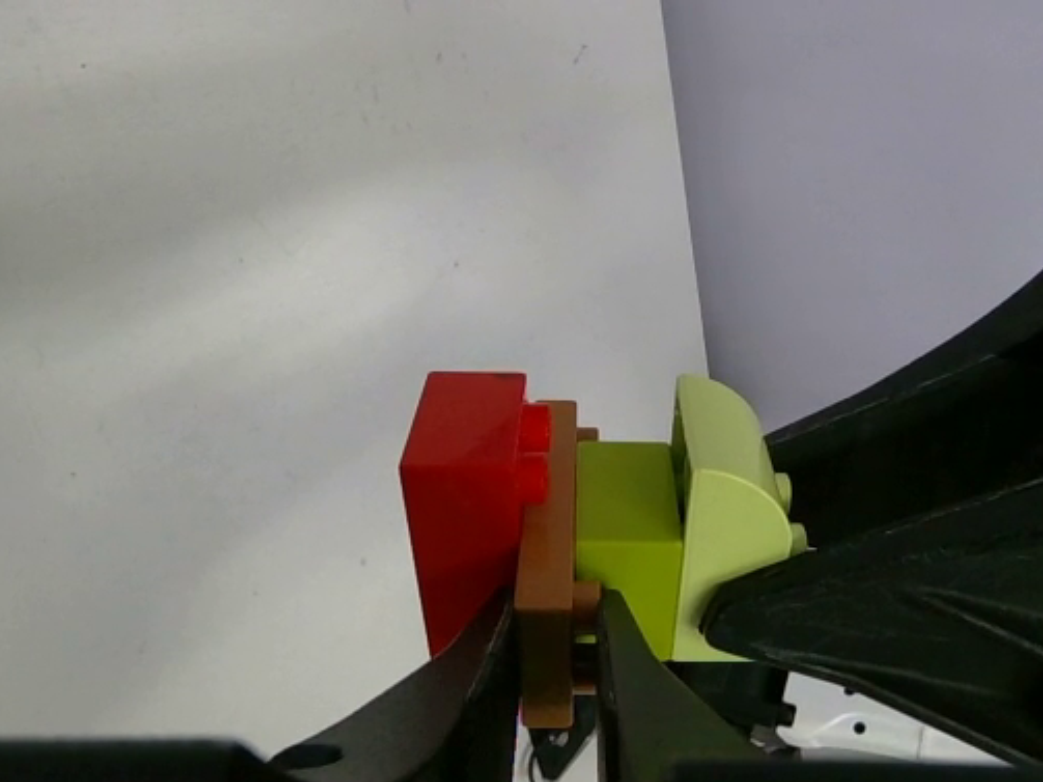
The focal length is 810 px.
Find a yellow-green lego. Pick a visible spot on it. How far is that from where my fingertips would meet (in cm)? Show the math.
Where the fingertips would meet: at (557, 599), depth: about 14.9 cm
Yellow-green lego: at (627, 513), depth: about 14.6 cm
Ahead = object depth - fingertip depth = 14.6 - 14.9 = -0.3 cm
Right of the fingertips: about 1.3 cm
Down from the fingertips: about -1.6 cm
Straight-line distance = sqrt(ahead^2 + right^2 + down^2) = sqrt((-0.3)^2 + 1.3^2 + (-1.6)^2) = 2.1 cm
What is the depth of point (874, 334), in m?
0.666
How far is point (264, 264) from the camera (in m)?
0.328
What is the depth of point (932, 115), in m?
0.563
